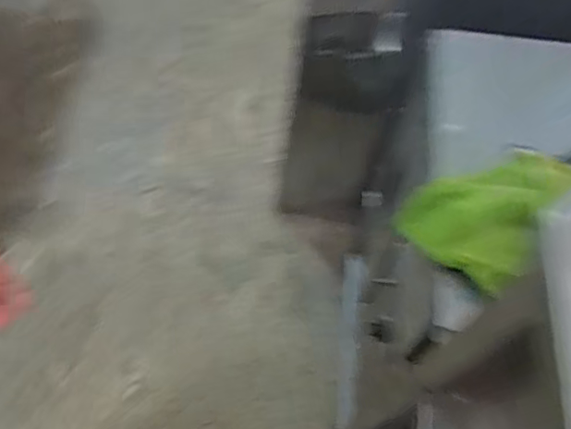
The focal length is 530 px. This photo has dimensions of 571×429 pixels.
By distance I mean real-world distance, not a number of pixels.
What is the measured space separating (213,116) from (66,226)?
0.561 metres

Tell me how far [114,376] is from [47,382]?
14.2cm

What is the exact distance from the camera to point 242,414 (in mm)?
1087

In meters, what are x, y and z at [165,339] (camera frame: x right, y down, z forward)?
(-0.270, 0.282, 1.161)

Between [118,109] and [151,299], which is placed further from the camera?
[118,109]

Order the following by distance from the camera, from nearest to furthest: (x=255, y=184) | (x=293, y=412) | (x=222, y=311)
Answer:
(x=293, y=412)
(x=222, y=311)
(x=255, y=184)

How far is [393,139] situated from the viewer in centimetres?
133.0

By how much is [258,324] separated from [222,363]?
0.388 feet

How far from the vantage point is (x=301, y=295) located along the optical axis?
1233 millimetres

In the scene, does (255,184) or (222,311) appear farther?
(255,184)

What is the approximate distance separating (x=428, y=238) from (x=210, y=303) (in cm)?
75.4

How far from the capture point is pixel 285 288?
1238 mm

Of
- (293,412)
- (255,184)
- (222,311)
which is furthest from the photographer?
(255,184)

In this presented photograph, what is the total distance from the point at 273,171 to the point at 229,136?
274 mm

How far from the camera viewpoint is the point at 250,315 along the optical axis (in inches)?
47.14

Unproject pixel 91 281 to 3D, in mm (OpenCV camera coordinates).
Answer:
(-458, 158, 1214)

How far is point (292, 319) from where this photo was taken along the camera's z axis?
1.191 meters

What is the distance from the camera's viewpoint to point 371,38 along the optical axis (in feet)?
4.843

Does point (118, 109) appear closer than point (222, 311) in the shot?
No

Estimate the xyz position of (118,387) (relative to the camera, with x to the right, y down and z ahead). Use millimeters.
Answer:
(-359, 373, 1095)

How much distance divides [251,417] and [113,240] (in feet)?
1.763

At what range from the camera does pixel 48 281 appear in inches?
46.85

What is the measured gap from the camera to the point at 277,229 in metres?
1.325
